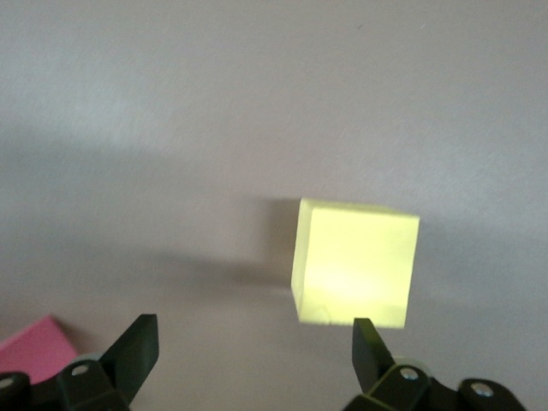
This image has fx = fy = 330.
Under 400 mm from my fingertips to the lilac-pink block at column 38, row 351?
Yes.
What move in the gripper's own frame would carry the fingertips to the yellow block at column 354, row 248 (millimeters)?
Right: 53 mm / up: 39 mm / forward: 20 mm.
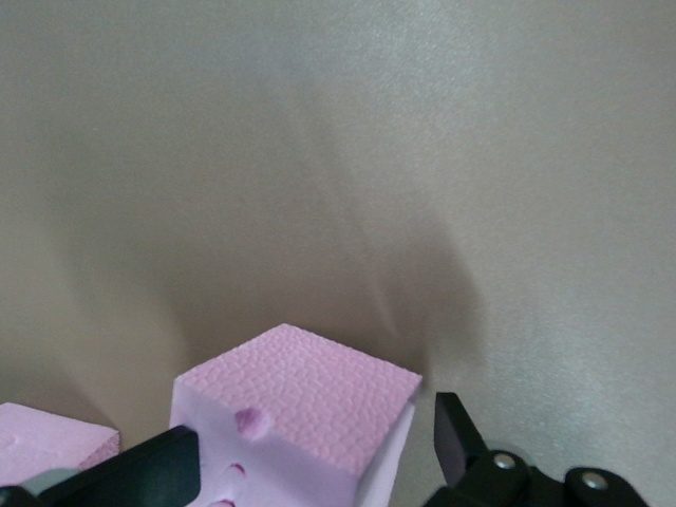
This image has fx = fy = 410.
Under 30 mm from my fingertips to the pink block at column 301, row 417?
No.
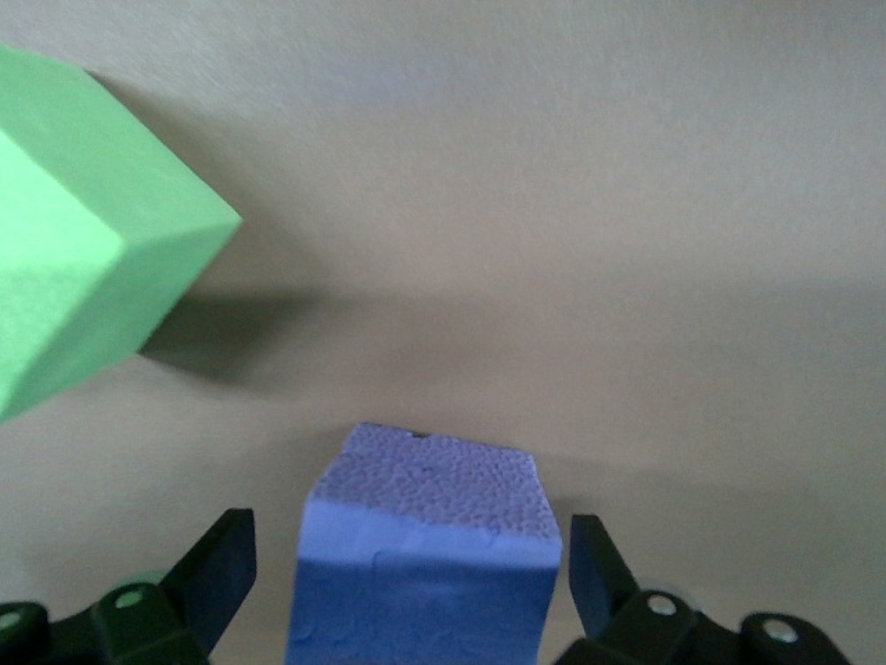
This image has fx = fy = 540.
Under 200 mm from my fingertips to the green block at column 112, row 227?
Yes.
